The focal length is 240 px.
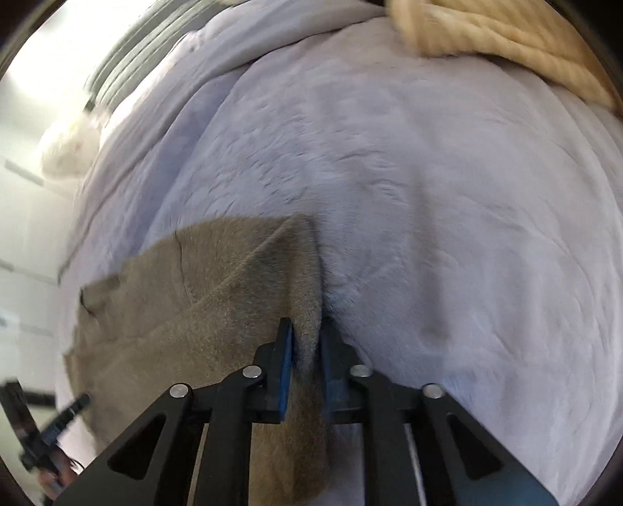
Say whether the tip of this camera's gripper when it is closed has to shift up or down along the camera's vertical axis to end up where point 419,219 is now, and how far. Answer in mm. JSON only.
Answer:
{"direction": "up", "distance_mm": 54}

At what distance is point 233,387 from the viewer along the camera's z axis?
0.221ft

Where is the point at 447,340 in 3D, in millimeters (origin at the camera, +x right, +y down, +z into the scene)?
(49, 27, 71)

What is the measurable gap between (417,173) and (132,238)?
262 mm

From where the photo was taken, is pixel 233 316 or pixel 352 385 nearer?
pixel 352 385

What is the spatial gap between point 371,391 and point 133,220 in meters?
0.272

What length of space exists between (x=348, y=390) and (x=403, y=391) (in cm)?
1.9

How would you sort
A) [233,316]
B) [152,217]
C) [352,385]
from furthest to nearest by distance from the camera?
[152,217], [233,316], [352,385]

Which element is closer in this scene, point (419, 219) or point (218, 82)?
point (419, 219)

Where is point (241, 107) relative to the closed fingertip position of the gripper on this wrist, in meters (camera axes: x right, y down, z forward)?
(-0.064, -0.184, 0.055)

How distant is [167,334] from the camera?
0.439 feet

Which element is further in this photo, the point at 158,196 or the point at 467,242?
the point at 158,196

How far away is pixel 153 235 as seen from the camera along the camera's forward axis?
18.8 cm

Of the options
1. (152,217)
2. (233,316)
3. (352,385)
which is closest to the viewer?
(352,385)

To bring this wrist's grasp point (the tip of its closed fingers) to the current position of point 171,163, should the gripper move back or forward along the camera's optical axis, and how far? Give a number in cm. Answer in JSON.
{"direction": "forward", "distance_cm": 8.0}

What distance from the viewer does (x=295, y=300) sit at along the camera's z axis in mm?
103

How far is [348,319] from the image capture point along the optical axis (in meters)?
0.102

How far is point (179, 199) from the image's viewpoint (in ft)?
0.602

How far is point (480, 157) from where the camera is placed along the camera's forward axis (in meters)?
0.081

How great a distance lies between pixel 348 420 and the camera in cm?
6.2

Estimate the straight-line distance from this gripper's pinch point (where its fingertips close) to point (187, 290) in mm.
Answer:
82

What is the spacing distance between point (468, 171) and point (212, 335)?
0.148 meters

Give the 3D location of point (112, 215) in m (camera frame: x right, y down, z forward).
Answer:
(-0.281, -0.070, 0.253)

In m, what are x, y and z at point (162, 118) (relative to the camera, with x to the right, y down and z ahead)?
(-0.235, -0.235, 0.279)

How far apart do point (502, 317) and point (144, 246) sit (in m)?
0.262

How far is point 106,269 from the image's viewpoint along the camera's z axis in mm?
209

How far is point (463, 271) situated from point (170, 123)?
0.400 m
